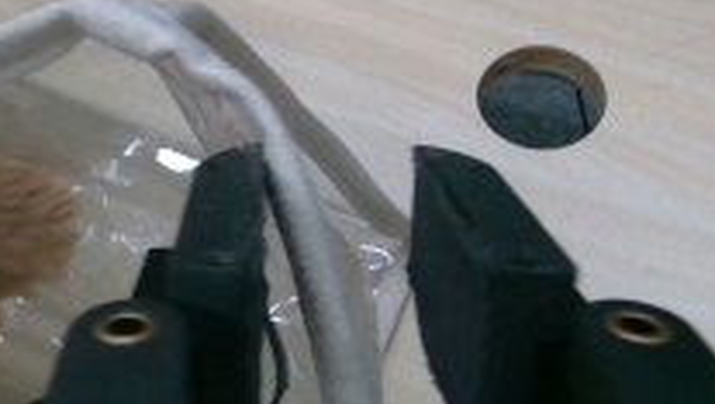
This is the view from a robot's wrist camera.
how far between pixel (402, 184) and pixel (146, 126)
Report lengths in millimetres. Answer in a sentence.
=> My estimate is 116 millimetres.
how far between pixel (302, 74) and pixel (471, 253)
Report lengths in millimetres. Answer in a sentence.
=> My estimate is 260 millimetres.
how far between pixel (533, 239) and pixel (343, 122)
Report lengths in millimetres. Answer in a sentence.
=> My estimate is 239 millimetres.
Checking: how far is pixel (471, 253) from my camera right now? Report lengths in millimetres. Answer in a sentence.
=> Pixel (471, 253) sits about 81 millimetres away.
